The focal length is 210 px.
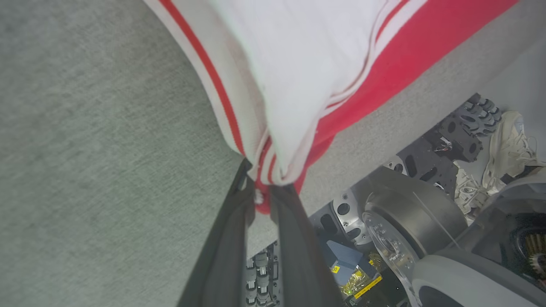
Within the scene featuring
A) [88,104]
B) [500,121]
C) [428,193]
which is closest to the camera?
[88,104]

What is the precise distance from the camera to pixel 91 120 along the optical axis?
0.090m

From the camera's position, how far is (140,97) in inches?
3.67

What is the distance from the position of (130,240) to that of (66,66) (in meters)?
0.094

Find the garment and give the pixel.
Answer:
[307,64]

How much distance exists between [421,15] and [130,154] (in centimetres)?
17.4

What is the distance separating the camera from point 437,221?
0.291 metres

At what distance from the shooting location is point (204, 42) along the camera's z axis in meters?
0.083

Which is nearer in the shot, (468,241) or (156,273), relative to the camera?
(156,273)

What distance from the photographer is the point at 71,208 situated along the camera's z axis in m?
0.099

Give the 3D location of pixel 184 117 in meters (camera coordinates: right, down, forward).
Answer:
(-0.044, -0.014, 0.102)

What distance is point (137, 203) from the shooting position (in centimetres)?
10.9

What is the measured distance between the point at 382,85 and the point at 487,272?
193 mm

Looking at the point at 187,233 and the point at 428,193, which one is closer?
the point at 187,233

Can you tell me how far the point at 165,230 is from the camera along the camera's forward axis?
0.121 m

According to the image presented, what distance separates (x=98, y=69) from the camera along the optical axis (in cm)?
8.5

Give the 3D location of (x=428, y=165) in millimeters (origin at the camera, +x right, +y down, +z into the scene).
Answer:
(332, 44, 437)

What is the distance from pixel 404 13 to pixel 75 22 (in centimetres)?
15.5
